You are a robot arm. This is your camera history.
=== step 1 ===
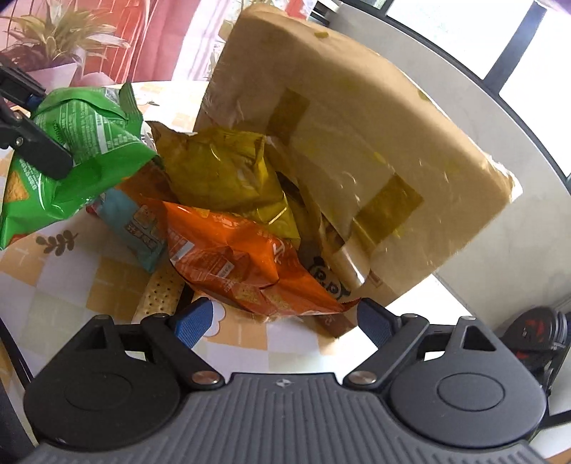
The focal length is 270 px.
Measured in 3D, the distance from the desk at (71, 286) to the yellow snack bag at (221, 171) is 16.5 cm.
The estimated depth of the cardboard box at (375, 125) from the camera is 16.2 cm.
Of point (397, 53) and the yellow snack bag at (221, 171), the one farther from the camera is point (397, 53).
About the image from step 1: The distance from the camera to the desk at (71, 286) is 17.3 cm.
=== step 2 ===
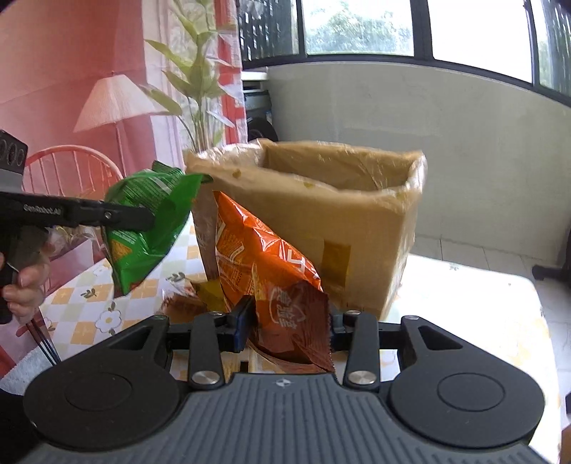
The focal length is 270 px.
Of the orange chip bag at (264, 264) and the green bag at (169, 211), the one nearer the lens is the orange chip bag.
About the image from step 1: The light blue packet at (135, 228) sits 20.0 cm from the camera.
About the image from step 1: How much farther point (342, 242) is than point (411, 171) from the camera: 5.1 cm.
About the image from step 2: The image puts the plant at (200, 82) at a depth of 68.8 cm.
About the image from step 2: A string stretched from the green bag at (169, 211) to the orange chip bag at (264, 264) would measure 12.1 cm.
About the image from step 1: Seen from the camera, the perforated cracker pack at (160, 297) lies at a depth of 19.3 cm.
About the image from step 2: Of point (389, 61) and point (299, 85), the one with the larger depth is point (299, 85).
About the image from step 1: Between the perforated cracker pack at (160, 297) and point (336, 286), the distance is 15.2 cm.
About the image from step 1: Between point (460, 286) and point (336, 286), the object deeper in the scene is point (460, 286).
